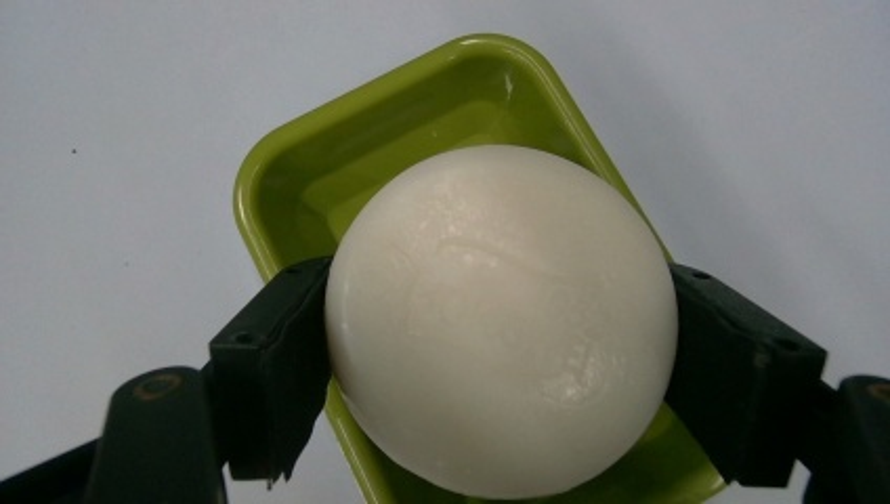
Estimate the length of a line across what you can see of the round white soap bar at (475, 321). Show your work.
Physical span ≈ 5.7 cm
Edges: (326, 321), (674, 321)
Span in pixels = 674 − 326 = 348 px
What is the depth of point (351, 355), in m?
0.073
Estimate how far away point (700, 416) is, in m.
0.075
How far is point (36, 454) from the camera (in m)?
0.143
